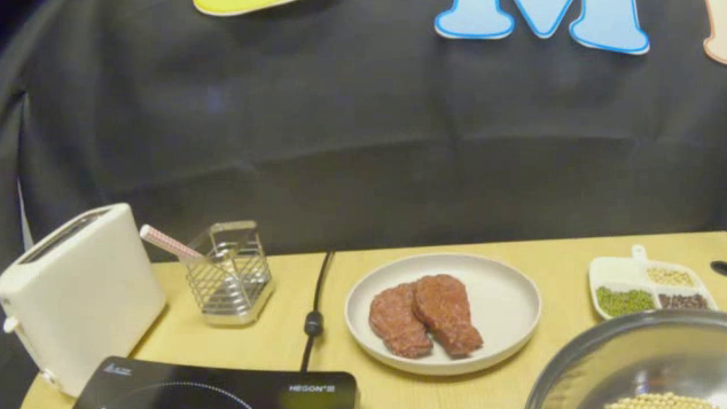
the steel pot at (725, 360) observed depth:
16 cm
pixel (421, 71) observed depth:
53 cm
depth of pixel (182, 292):
53 cm
camera range to pixel (681, 226):
54 cm
depth reading for pixel (553, 296):
38 cm
pixel (345, 150) depth from viewpoint:
58 cm
nearest pick (pixel (452, 378), pixel (399, 265)):
pixel (452, 378)
